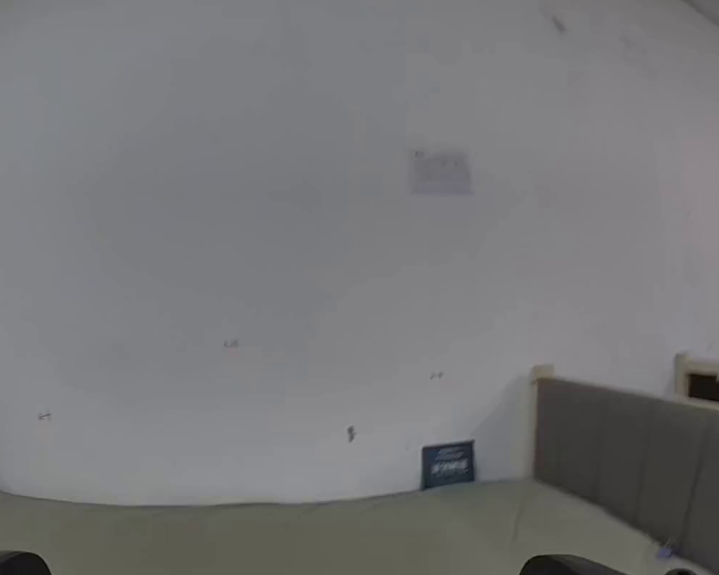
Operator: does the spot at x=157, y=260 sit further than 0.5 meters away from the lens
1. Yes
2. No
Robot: 1. Yes
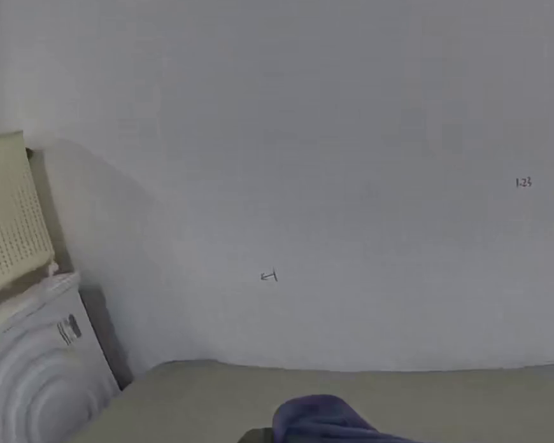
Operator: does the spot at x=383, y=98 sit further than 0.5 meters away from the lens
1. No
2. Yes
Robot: 2. Yes
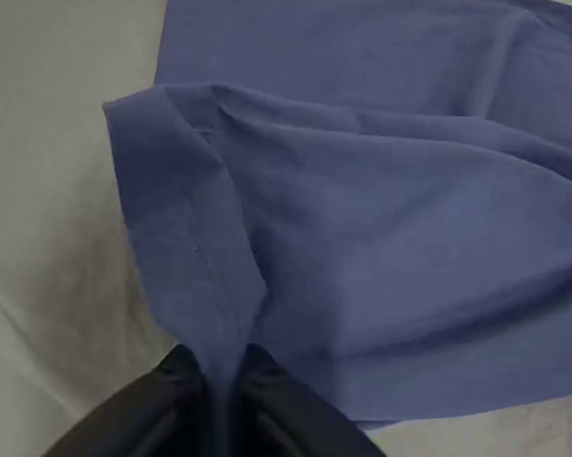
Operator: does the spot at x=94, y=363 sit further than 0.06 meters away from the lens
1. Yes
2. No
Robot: 1. Yes
